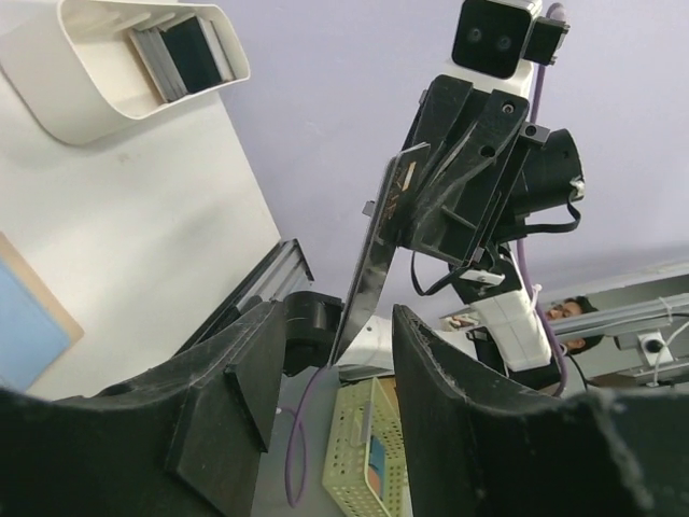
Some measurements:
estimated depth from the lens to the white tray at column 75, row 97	34.3 centimetres.
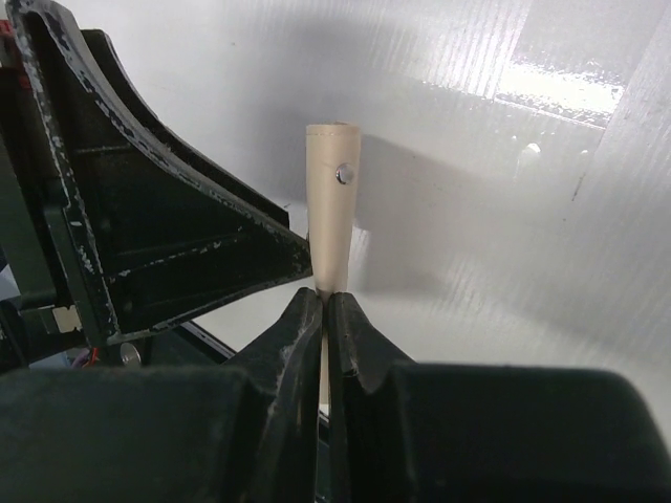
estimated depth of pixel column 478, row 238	20.5 centimetres.
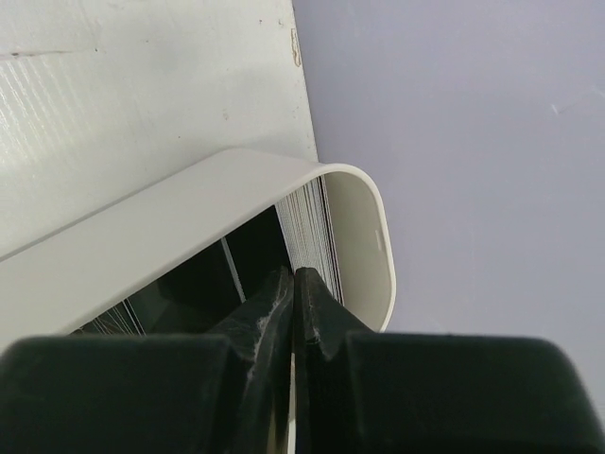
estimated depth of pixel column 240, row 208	12.5 centimetres.
